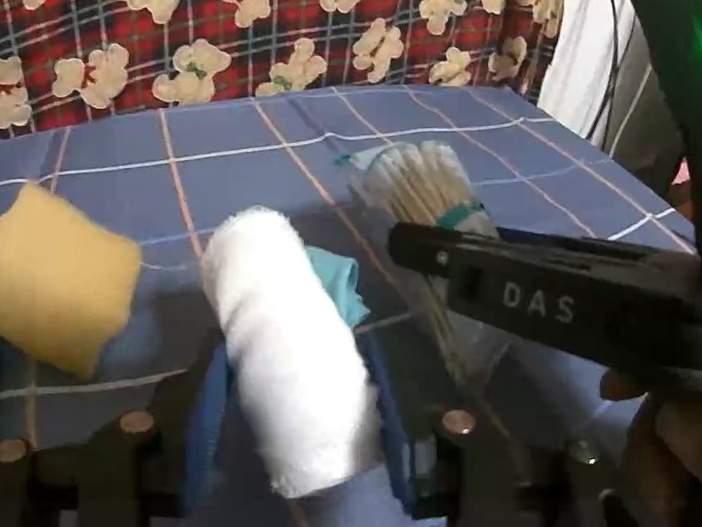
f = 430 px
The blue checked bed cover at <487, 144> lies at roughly 0.369 m from the camera.
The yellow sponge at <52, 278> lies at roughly 0.140 m from the camera.
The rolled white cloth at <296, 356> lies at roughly 0.097 m from the camera.
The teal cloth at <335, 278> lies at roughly 0.128 m from the camera.
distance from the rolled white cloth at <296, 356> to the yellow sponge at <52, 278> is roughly 0.101 m
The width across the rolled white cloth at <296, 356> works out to 0.031 m.
